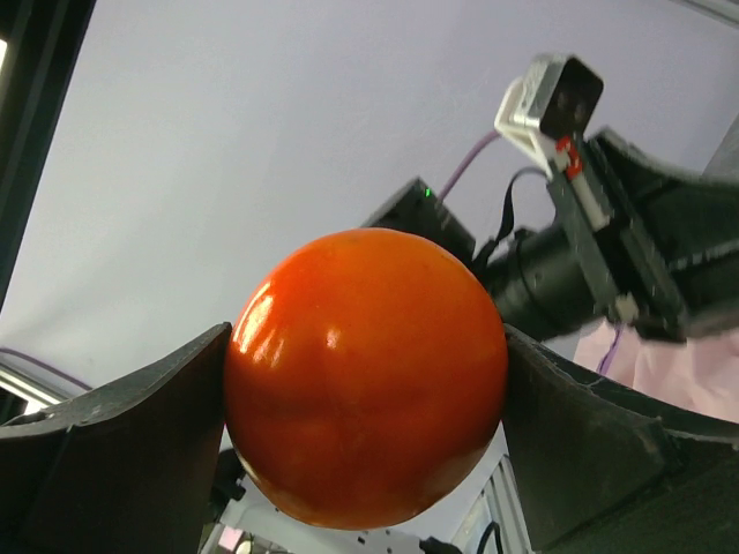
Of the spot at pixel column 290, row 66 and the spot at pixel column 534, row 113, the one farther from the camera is the spot at pixel column 290, row 66.
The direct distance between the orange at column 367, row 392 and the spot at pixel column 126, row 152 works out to 0.795 m.
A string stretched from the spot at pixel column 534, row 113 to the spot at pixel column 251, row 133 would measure 0.570 m.
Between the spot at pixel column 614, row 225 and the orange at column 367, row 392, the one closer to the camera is the orange at column 367, row 392.
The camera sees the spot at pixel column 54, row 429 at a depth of 0.064 m.
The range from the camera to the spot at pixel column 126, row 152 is 0.745 m.
